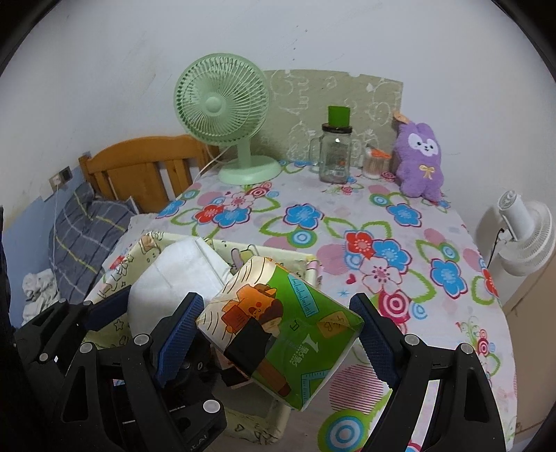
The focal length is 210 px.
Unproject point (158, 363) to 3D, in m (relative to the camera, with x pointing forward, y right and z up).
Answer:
(0.060, -0.043, -0.046)

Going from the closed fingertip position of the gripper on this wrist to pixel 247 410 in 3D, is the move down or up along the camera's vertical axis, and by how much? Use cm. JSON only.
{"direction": "down", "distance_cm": 12.6}

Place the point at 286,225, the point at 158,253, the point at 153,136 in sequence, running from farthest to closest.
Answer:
the point at 153,136, the point at 286,225, the point at 158,253

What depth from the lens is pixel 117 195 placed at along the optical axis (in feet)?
2.926

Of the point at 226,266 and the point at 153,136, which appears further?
the point at 153,136

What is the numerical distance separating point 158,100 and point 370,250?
80.3 centimetres

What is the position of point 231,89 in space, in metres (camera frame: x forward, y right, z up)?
(0.331, -0.085, 0.284)

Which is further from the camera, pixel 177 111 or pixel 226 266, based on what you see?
pixel 177 111

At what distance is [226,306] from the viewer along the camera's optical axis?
10.7cm

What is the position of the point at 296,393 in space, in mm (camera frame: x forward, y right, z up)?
(75, 9, -67)

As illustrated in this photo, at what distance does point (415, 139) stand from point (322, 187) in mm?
282

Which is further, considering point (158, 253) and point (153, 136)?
point (153, 136)

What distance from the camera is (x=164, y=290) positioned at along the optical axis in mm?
126

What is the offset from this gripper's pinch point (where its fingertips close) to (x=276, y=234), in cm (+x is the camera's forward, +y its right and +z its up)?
(23.2, -0.1, 4.4)

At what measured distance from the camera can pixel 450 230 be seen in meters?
0.344

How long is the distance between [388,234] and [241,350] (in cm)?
34.1

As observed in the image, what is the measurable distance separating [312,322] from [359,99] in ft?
1.936

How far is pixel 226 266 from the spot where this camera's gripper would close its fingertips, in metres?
0.042

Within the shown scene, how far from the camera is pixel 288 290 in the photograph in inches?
4.19

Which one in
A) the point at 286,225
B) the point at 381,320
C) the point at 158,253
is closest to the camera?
the point at 381,320

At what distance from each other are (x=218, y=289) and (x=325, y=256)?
0.216 meters

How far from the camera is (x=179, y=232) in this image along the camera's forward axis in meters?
0.383

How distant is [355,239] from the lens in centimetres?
34.1

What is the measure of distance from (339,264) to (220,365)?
0.210 metres

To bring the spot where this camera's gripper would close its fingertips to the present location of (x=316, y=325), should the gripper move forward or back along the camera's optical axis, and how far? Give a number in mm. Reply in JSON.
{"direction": "back", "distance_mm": 37}

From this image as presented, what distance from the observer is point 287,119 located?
0.551 metres

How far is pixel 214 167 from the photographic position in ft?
2.055
